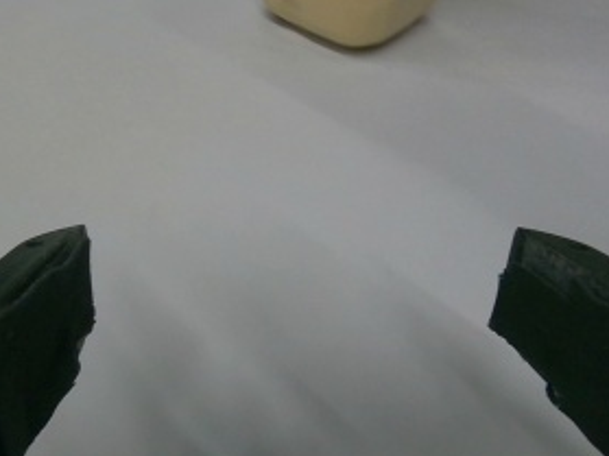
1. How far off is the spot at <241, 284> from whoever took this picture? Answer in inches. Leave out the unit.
6.2
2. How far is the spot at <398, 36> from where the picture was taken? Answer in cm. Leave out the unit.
27.5
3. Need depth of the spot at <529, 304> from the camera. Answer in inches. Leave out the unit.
3.5
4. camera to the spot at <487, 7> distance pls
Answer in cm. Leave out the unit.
30.7
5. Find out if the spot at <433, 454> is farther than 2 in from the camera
yep
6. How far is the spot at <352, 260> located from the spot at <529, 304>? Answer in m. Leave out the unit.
0.084
